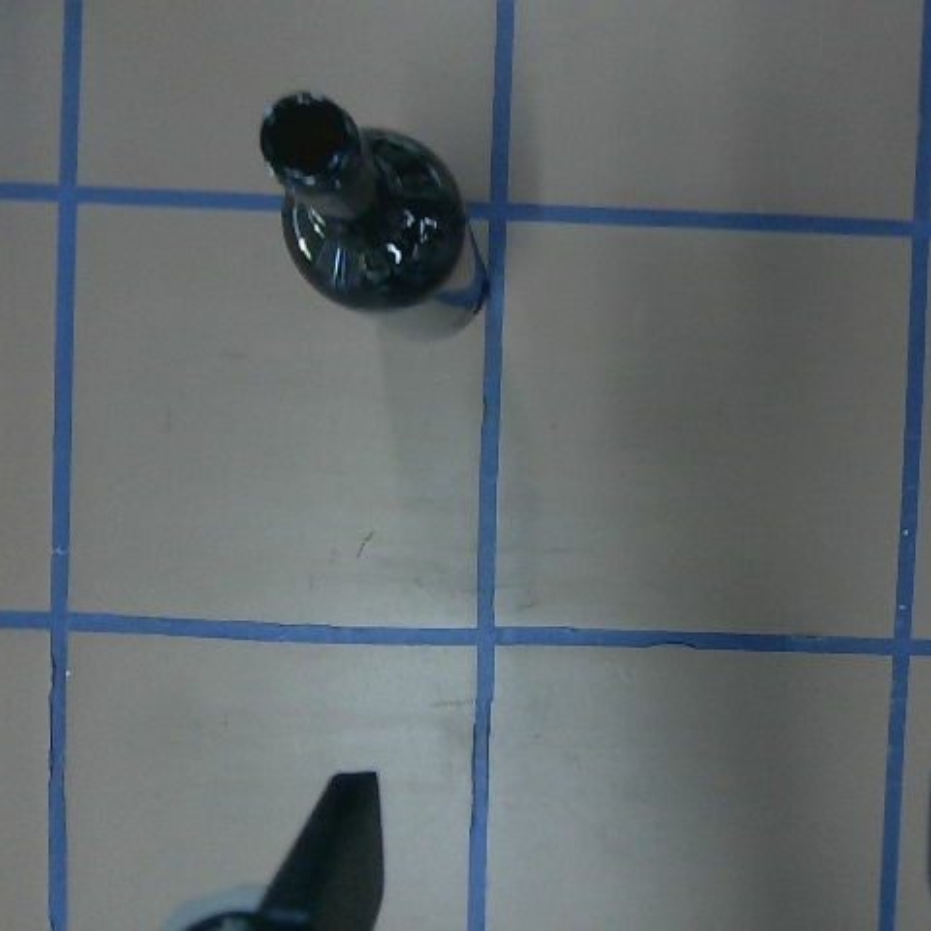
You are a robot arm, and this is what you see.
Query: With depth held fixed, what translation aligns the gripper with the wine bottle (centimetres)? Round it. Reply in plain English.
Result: Move the gripper 9 cm left and 13 cm up.
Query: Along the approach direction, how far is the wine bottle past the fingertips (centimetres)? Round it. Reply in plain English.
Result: It's 17 cm.
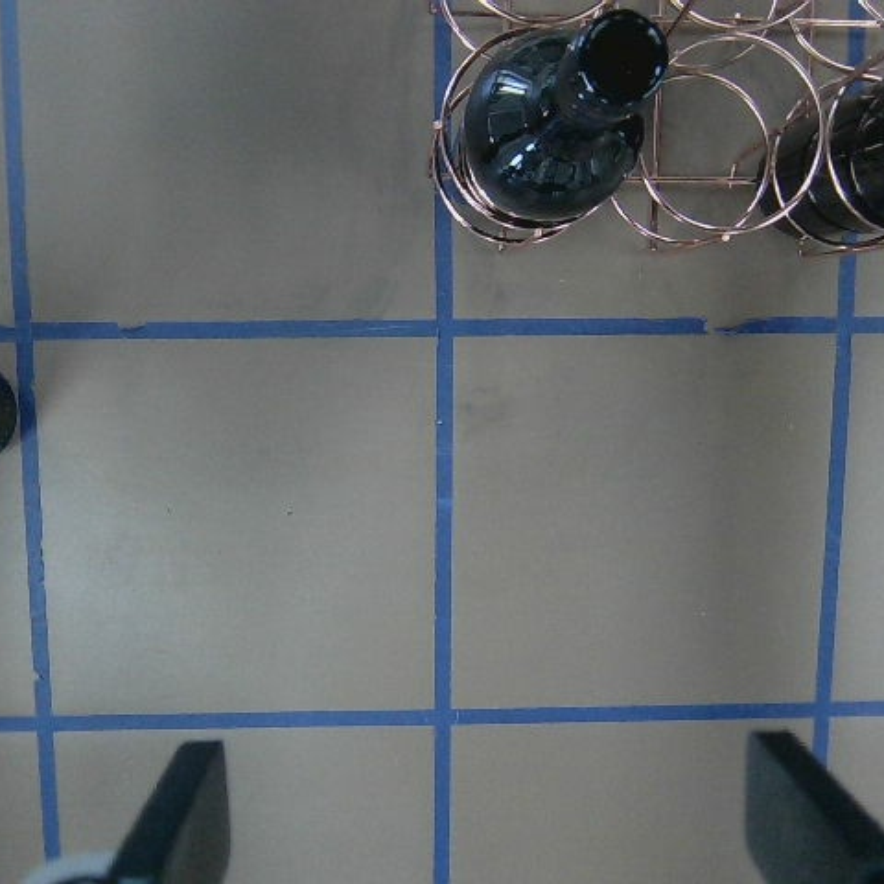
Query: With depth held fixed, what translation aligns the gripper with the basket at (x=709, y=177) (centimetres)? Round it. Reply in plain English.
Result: Move the gripper 16 cm right and 18 cm up.
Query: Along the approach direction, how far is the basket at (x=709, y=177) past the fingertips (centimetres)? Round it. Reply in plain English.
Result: It's 35 cm.
